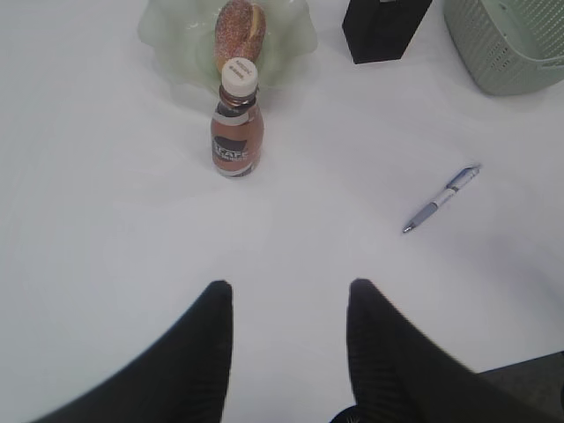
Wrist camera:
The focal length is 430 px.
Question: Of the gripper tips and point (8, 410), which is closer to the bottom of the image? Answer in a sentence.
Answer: Point (8, 410) is nearer the bottom of the image than the gripper tips.

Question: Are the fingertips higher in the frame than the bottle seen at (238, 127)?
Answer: No.

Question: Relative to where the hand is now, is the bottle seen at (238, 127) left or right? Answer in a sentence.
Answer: With respect to the fingers, the bottle seen at (238, 127) is located on the left.

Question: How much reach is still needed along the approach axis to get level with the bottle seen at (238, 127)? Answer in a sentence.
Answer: Projected onto the approach axis, the distance from the fingertips to the bottle seen at (238, 127) comes to 326 millimeters.

